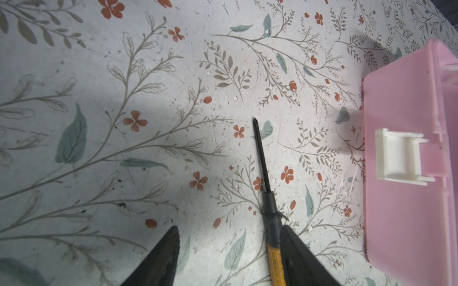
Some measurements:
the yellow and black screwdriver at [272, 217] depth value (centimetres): 14
